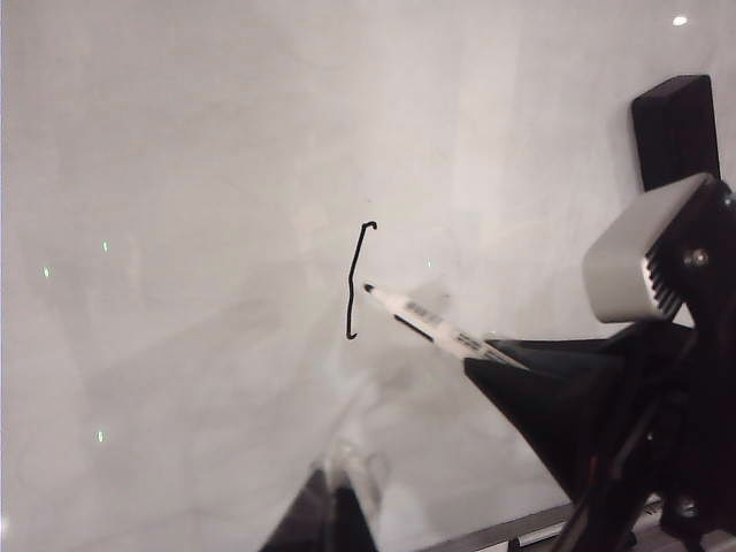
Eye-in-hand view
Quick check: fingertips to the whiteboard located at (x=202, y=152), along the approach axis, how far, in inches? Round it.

8 inches

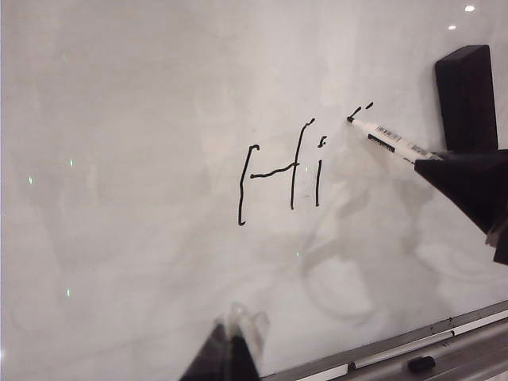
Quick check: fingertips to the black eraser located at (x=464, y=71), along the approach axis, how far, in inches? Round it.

12 inches

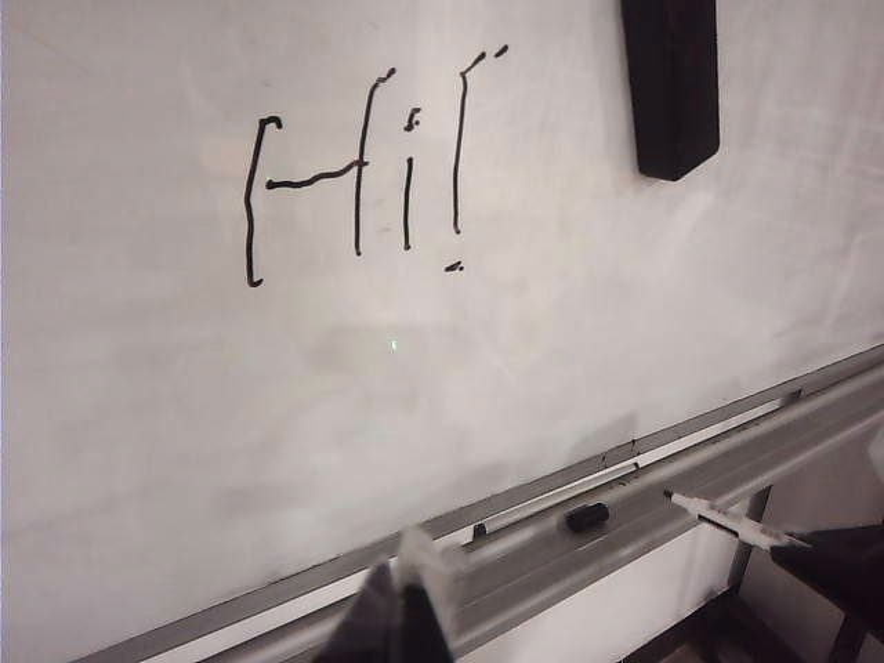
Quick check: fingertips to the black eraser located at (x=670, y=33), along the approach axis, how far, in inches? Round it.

13 inches

